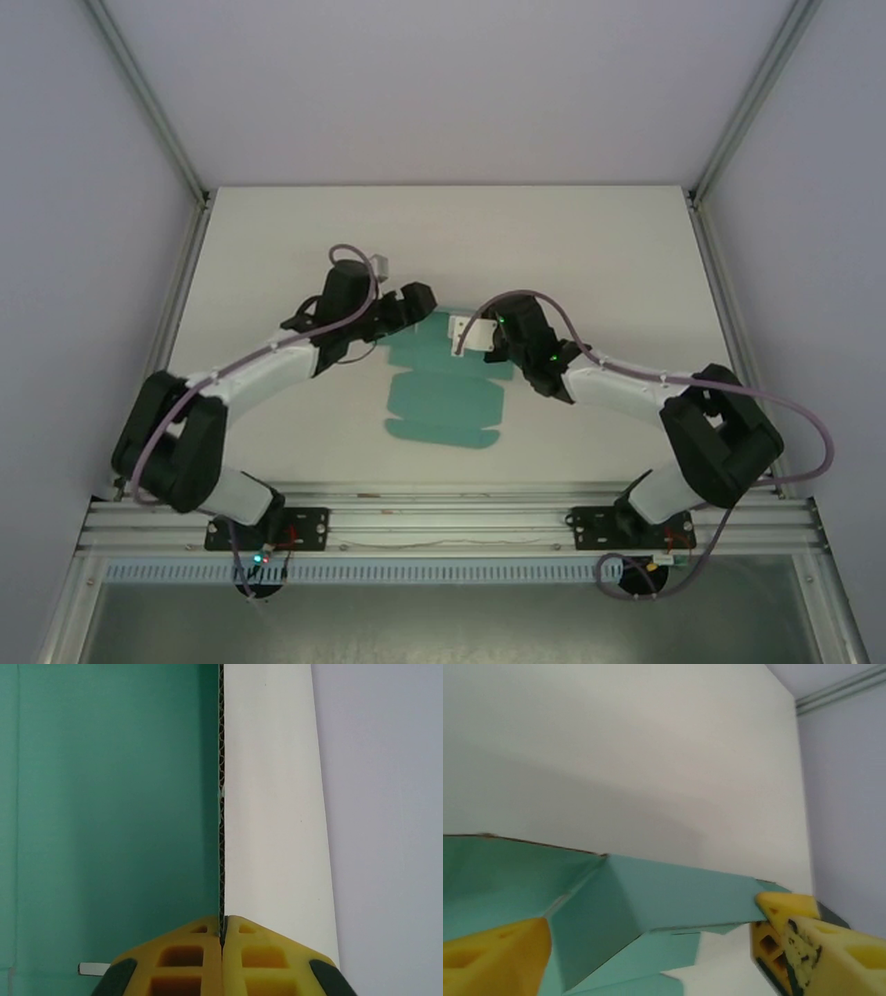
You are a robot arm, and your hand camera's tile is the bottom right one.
sensor-to-paper box located at x=651, y=899 distance ... 0.118 m
3D distance between point x=638, y=909 and point x=454, y=809 ... 0.132 m
distance from camera to point x=857, y=973 ... 0.061 m
farther object (point x=669, y=731 | point x=856, y=906) ... point x=856, y=906
point x=608, y=807 depth from viewpoint ... 0.237 m
